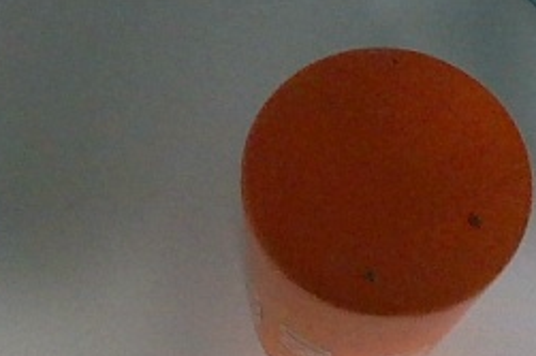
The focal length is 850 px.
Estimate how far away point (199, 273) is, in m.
0.21
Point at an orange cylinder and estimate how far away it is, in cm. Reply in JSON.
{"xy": [387, 169], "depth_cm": 13.3}
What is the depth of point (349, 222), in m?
0.13
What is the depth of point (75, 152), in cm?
21.1
